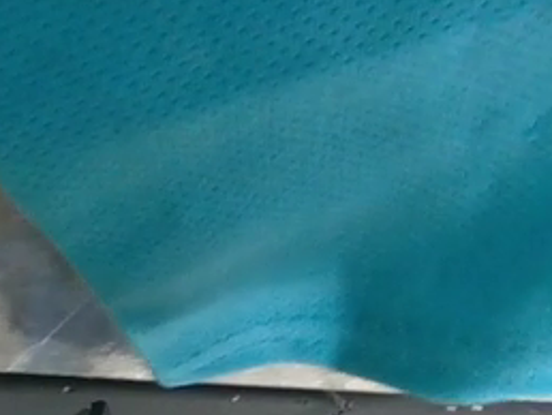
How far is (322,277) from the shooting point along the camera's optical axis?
0.135m

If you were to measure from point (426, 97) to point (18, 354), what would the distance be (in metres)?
0.088

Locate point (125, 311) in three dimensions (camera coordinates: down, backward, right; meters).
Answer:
(0.015, -0.123, -0.022)

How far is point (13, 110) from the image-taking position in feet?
0.285

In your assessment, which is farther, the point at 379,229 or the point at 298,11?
the point at 379,229

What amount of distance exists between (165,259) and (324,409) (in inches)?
4.13

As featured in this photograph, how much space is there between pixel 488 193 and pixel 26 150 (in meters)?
0.065

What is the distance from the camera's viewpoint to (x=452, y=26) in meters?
0.091

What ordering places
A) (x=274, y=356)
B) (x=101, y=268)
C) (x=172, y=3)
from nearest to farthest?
(x=172, y=3), (x=101, y=268), (x=274, y=356)

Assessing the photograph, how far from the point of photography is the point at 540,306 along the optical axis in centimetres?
13.5

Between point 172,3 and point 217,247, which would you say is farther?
point 217,247

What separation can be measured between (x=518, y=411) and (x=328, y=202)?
160 millimetres

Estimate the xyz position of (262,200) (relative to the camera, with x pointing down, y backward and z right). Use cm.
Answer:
(-0.1, -11.0, -0.2)

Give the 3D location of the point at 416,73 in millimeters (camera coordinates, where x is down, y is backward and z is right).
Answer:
(-15, -97, 16)

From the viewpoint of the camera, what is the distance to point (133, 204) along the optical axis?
0.104 metres

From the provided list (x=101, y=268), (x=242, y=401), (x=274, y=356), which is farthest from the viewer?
(x=242, y=401)

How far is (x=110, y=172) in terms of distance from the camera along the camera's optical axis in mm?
98

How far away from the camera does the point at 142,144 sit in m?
0.096

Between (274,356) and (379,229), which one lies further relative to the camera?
(274,356)

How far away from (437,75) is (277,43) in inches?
0.83

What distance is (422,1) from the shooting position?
8.7cm

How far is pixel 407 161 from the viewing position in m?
0.112
